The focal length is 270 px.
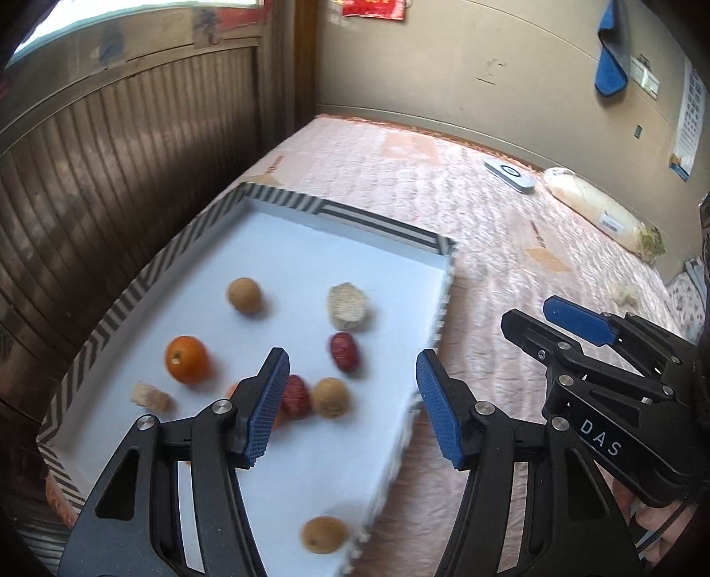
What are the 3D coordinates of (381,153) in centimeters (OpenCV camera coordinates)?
(5.1, -22.6, 41.0)

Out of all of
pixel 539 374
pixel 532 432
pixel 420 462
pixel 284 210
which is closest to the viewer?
pixel 532 432

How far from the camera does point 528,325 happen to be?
124 mm

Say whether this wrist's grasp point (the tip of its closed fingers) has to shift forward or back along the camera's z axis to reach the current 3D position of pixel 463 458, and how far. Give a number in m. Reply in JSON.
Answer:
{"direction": "back", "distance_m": 0.069}

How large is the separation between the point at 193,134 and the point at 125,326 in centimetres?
34.8

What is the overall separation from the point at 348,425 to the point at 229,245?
7.68 inches

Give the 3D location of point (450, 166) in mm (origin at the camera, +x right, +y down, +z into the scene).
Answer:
(167, -209, 405)

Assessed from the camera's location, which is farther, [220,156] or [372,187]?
[220,156]

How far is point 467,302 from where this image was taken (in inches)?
8.90

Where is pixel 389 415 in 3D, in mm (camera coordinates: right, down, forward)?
(25, 81, 162)

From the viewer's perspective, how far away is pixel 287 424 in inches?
6.06

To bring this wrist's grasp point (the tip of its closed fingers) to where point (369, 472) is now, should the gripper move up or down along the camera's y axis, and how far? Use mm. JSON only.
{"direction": "down", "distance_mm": 75}

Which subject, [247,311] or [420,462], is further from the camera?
[247,311]

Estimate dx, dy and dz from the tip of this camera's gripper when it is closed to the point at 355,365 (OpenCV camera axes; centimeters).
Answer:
(0.3, 1.3, 4.0)

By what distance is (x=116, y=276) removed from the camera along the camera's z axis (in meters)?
0.272

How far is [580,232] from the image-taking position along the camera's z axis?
0.340 meters

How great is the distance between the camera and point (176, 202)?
36.5 cm

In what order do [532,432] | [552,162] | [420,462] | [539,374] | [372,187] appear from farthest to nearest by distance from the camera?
[552,162], [372,187], [539,374], [420,462], [532,432]

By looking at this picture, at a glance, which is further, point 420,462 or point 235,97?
point 235,97

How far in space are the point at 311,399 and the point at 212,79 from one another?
512mm

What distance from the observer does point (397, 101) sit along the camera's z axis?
2.035 ft

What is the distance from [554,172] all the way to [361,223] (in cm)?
42.6

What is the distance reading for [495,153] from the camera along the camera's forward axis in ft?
1.638

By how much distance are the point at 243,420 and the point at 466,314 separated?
0.198m

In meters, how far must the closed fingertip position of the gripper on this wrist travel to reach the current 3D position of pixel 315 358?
0.060

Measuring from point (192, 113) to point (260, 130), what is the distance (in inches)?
9.45

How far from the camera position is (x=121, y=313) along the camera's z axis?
0.528 ft
